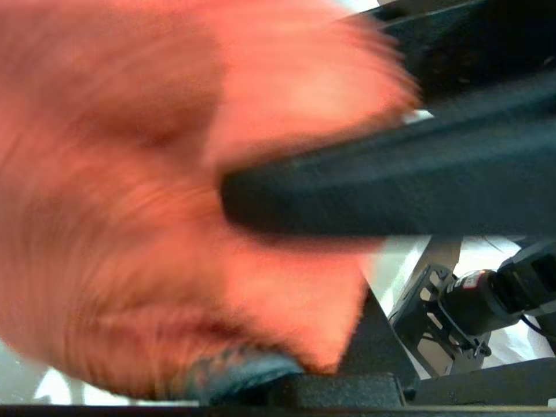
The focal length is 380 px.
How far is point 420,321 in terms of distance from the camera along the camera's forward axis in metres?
0.553

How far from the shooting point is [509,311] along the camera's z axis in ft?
1.653

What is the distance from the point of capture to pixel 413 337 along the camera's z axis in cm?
53.1

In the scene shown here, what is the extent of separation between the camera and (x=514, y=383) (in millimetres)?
297

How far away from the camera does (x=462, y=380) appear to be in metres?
0.335

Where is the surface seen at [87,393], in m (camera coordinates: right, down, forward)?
(-0.146, 0.142, 0.274)

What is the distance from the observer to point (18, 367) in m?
0.263

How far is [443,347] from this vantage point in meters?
0.548

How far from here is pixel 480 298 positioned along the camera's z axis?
527mm

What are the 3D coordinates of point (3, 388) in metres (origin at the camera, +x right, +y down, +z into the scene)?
(-0.198, 0.130, 0.252)

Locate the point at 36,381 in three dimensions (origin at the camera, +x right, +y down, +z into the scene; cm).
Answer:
(-18.3, 13.1, 26.6)

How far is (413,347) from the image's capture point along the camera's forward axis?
1.701 feet
